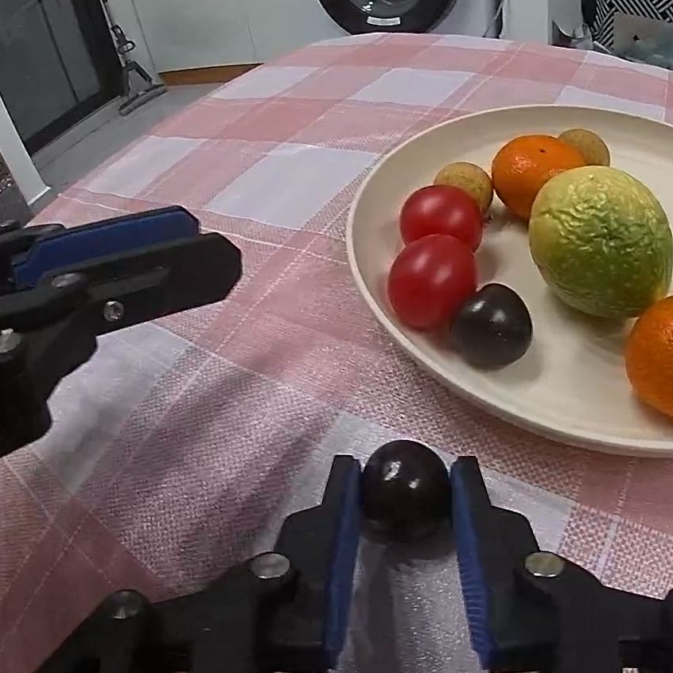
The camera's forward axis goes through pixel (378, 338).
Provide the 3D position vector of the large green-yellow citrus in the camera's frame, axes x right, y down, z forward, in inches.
(2.4, -1.4, 5.4)
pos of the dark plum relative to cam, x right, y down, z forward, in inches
(1.1, -0.3, 5.9)
